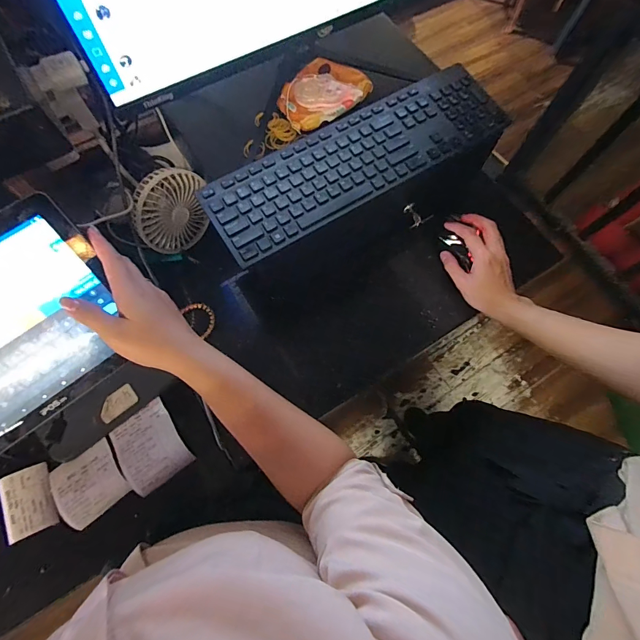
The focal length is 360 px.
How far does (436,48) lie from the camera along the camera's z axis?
216.5 centimetres

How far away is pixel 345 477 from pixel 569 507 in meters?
0.23

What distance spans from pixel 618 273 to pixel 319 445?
1.56 metres

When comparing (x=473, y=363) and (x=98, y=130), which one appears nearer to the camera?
(x=98, y=130)

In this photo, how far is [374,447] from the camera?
4.301 feet

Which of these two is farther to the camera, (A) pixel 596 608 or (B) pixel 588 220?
(B) pixel 588 220

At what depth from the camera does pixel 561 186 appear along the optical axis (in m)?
1.38

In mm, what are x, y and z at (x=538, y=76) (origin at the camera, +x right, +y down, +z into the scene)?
(1195, -1329, 1947)

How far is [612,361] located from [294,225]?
0.41m

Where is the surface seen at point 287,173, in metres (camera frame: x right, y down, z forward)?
(-0.042, -0.190, 0.462)

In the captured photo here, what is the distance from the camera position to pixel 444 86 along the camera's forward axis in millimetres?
514

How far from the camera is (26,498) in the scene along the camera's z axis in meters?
0.45

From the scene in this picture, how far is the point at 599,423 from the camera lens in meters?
1.30

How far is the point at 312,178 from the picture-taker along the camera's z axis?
46.3 centimetres

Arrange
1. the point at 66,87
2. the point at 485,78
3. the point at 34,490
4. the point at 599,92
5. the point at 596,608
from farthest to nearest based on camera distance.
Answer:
1. the point at 485,78
2. the point at 599,92
3. the point at 34,490
4. the point at 66,87
5. the point at 596,608

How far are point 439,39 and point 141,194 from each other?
247.7cm

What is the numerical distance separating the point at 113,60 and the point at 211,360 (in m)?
0.30

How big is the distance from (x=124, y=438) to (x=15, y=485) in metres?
0.13

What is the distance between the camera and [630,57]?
105.3 cm

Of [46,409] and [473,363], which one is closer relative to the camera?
[46,409]

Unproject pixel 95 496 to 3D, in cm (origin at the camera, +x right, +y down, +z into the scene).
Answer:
(-28.2, 22.2, 44.7)

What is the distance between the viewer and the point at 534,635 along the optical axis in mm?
344

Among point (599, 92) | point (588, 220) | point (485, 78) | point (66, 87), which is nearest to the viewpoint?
point (66, 87)
